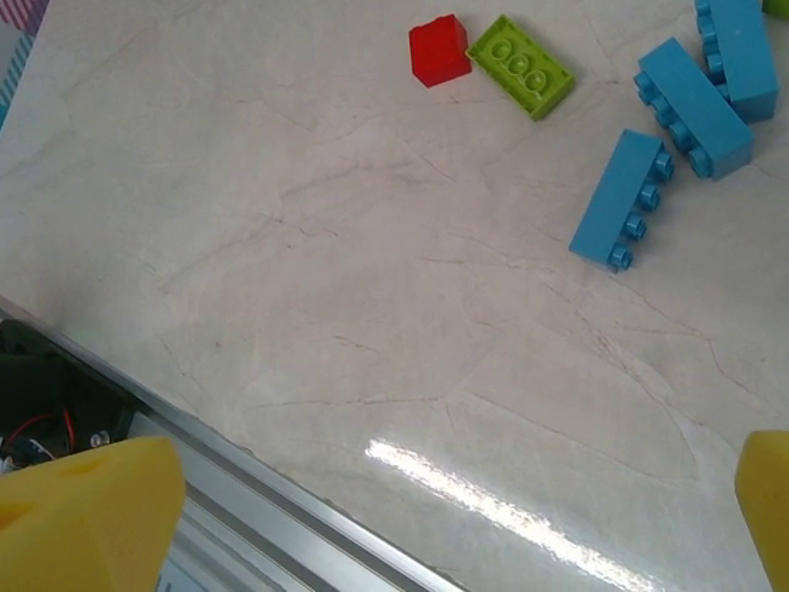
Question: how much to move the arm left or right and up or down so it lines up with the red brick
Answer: 0.8 cm left, 3.3 cm up

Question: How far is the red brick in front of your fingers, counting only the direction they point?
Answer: 28.6 cm

